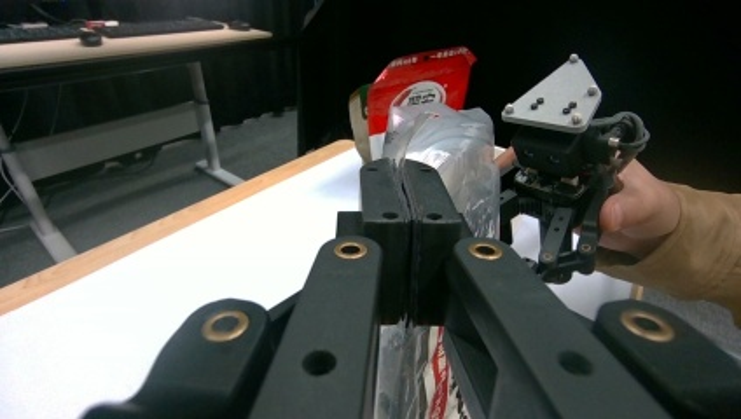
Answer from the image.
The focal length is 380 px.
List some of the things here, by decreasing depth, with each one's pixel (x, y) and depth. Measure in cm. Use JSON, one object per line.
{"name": "black computer keyboard", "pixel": [123, 30], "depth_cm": 131.5}
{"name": "black computer mouse", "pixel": [90, 39], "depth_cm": 113.8}
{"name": "wooden desk", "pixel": [28, 65], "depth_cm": 92.9}
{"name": "red cardboard box", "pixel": [443, 75], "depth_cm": 50.0}
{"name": "wooden desk", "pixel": [86, 330], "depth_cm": 36.5}

